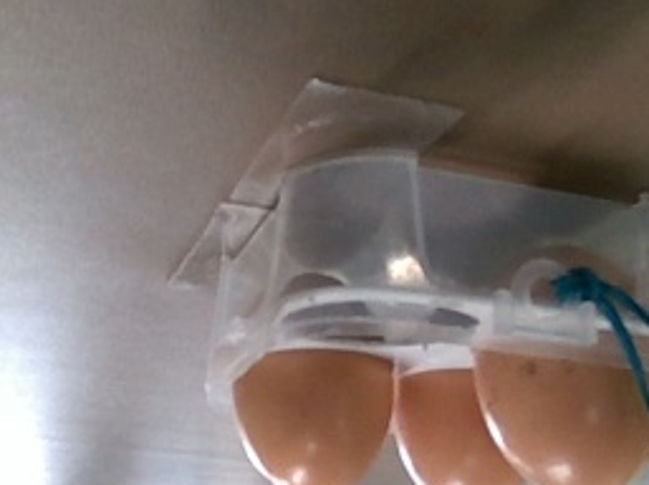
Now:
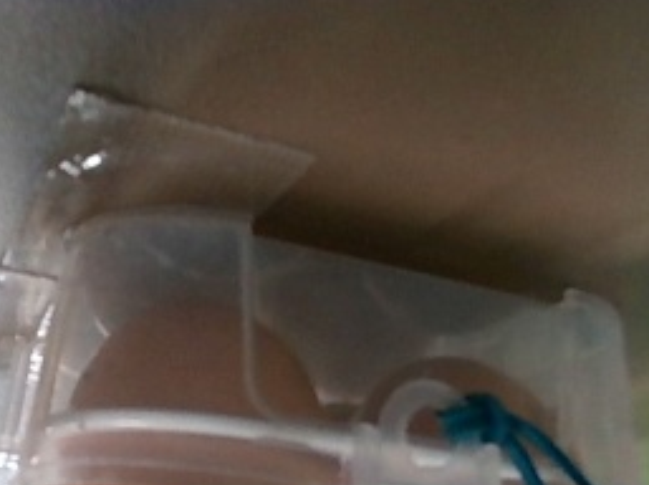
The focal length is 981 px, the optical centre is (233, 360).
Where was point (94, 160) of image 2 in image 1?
[314, 122]
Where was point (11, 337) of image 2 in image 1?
[218, 257]
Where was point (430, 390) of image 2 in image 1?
[545, 266]
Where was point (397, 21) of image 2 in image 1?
[523, 26]
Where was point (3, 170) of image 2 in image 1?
[246, 132]
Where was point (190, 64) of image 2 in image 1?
[388, 58]
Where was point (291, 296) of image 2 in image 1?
[444, 208]
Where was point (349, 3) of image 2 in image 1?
[494, 18]
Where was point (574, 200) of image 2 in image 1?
[642, 129]
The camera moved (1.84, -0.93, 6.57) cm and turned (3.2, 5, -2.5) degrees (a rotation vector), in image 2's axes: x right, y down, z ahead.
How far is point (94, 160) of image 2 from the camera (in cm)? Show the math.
Match in image 1: (314, 122)
Lens distortion: small
Without the rotation = (314, 122) rotated by (-3.2, -5, 2.5) degrees = (237, 182)
Disparity in x = 237 - 94 = 143 px
Pixels from centre = 237 - 233 = 4 px
Depth = (focal length · move right - pixels from centre · move ahead) / disparity = (981 · 1.84 - 4 · 6.57) / 143 = (1805.04 - 26.28) / 143 = 1778.76 / 143 = 12.4 cm
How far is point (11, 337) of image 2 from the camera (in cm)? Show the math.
Match in image 1: (218, 257)
Lens distortion: small
Without the rotation = (218, 257) rotated by (-3.2, -5, 2.5) degrees = (136, 309)
Disparity in x = 136 - 11 = 125 px
Pixels from centre = 136 - 233 = -97 px
Depth = (focal length · move right - pixels from centre · move ahead) / disparity = (981 · 1.84 - (-97) · 6.57) / 125 = (1805.04 - (-637.29)) / 125 = 2442.33 / 125 = 19.5 cm
